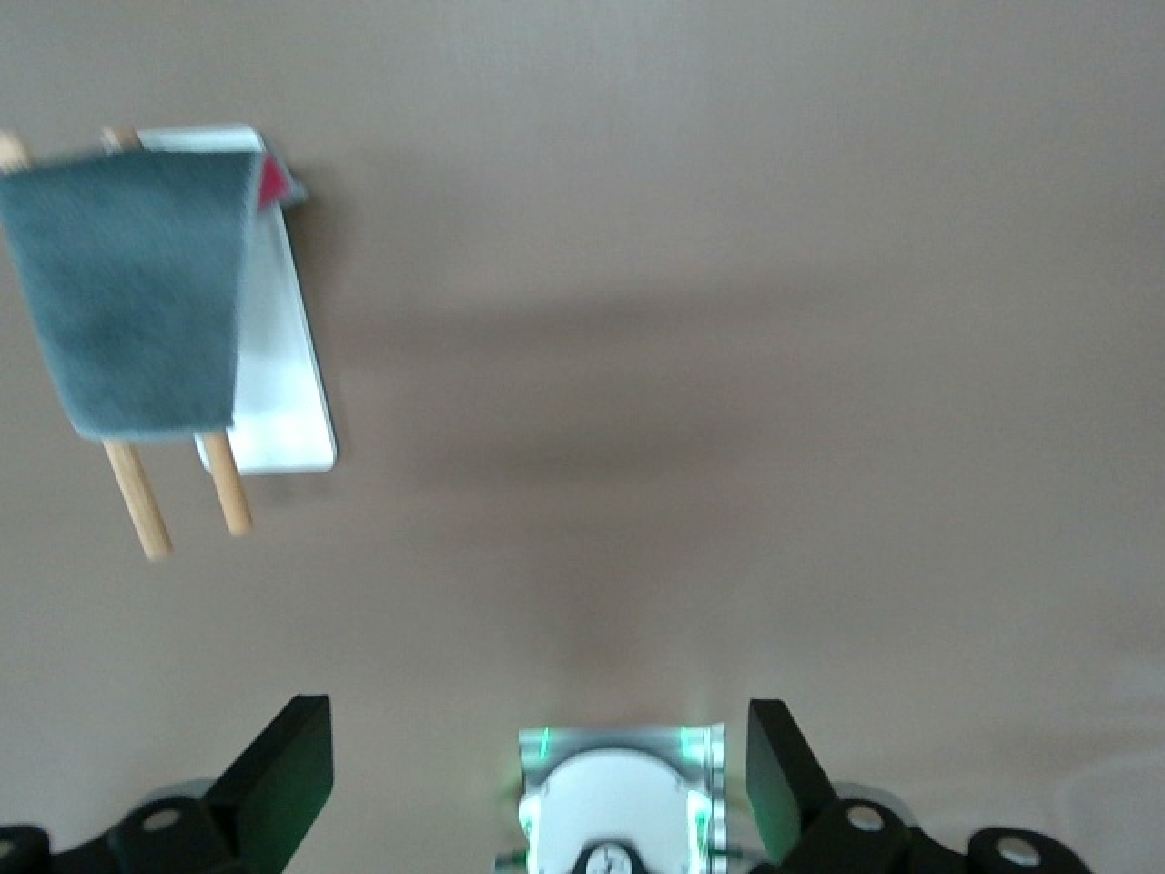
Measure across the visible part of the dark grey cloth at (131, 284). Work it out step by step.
Physical size ≈ 15.1 cm
Edges: (131, 152), (131, 437)
Apparent size = 437 - 152 = 285 px
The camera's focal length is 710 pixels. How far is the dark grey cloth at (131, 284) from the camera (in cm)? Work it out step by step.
Distance = focal length * physical size / apparent size = 710 * 15.1 / 285 = 37.6 cm
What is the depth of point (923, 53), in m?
0.420
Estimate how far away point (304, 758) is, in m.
0.136
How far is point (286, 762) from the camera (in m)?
0.127
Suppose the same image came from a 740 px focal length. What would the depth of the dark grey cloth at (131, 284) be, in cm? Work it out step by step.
Distance = focal length * physical size / apparent size = 740 * 15.1 / 285 = 39.2 cm
